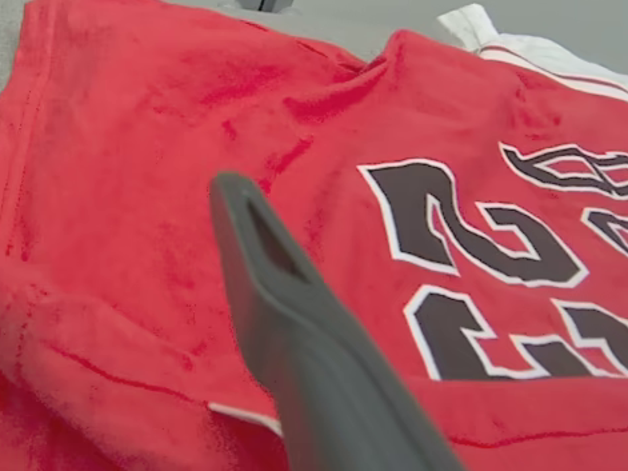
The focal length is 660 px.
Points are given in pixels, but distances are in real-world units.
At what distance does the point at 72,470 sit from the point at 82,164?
94 millimetres

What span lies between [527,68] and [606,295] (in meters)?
0.167

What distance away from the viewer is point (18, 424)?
0.138 metres

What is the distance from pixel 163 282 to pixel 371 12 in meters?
0.612

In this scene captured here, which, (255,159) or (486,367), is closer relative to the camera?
(486,367)

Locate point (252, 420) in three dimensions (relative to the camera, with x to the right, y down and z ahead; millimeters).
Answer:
(-14, 41, 153)

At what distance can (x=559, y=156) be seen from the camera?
307mm

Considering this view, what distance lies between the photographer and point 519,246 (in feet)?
0.860

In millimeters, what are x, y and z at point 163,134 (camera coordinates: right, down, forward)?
(-52, -36, 231)

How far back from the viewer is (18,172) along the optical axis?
0.637ft

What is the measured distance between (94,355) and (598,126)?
0.890 ft

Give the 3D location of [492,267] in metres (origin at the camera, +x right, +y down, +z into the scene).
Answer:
(0.057, 0.010, 0.247)

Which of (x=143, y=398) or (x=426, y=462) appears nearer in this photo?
(x=426, y=462)

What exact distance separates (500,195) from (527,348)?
7.8 cm

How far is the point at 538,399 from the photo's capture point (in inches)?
8.11

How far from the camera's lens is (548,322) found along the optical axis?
237 millimetres

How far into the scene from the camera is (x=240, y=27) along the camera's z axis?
0.945 ft

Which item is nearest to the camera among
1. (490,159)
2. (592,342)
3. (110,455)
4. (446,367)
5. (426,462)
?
(426,462)

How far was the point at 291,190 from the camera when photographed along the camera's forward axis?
24.0 centimetres

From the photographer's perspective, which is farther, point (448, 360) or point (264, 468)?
point (448, 360)

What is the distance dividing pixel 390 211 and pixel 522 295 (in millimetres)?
49

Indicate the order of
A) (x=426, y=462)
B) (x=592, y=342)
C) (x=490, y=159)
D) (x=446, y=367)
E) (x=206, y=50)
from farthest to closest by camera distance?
(x=490, y=159), (x=206, y=50), (x=592, y=342), (x=446, y=367), (x=426, y=462)

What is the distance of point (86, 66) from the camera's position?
23.6cm
